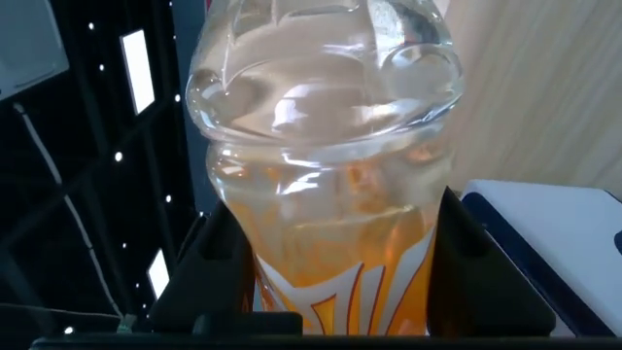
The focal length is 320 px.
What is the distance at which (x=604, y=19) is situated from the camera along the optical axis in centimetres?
17.4

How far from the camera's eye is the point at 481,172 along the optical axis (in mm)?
293

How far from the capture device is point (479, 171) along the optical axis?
0.967ft
